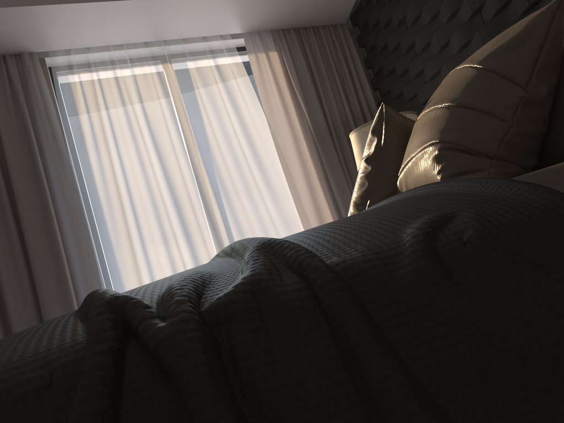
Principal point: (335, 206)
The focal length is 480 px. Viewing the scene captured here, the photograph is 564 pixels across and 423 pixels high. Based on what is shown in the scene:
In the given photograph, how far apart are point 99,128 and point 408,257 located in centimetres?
349

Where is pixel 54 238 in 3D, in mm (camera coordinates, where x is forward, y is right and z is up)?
(3061, -1772, -199)

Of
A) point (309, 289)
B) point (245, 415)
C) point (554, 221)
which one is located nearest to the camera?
point (245, 415)

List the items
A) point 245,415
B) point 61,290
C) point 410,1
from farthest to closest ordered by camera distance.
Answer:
1. point 410,1
2. point 61,290
3. point 245,415

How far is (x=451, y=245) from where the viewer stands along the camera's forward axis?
1.37ft

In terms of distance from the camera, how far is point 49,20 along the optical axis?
3047 mm

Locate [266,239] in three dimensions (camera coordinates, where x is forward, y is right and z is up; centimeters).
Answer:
(48, -7, -3)

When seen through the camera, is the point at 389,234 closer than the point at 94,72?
Yes

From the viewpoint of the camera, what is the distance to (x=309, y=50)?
163 inches

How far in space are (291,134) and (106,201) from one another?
57.8 inches

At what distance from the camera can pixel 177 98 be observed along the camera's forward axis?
11.9 feet

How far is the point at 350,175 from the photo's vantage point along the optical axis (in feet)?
13.1

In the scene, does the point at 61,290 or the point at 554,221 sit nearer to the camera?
the point at 554,221

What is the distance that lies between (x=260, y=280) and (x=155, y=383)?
0.11 m

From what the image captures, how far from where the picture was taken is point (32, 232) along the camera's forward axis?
3035 millimetres

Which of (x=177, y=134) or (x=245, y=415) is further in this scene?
(x=177, y=134)

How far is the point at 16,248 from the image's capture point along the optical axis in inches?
118

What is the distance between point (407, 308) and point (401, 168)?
3.68ft

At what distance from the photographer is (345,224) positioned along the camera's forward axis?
0.57 m

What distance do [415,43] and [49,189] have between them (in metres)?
2.66

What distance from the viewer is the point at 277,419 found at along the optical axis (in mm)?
320

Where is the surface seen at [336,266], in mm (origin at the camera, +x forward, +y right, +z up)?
(409, 1, -50)

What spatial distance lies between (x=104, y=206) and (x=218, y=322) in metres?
3.34
